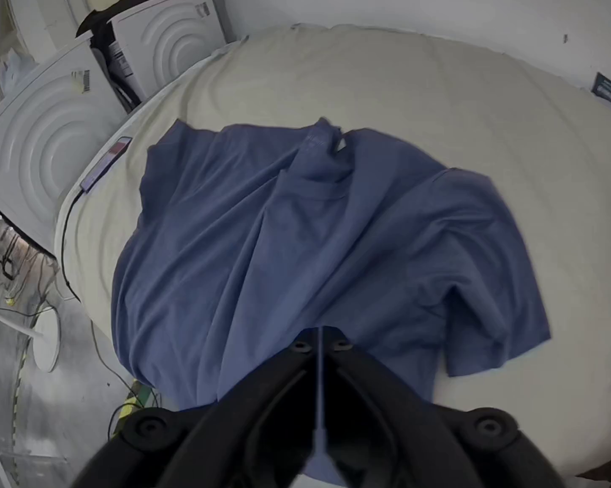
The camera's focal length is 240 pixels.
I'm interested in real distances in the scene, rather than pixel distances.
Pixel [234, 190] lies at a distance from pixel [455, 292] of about 24.7 centimeters.
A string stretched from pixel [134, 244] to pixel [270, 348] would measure 22.0 centimeters.
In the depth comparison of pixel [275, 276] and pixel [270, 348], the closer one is pixel [270, 348].
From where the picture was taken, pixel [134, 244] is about 25.7 centimeters away.
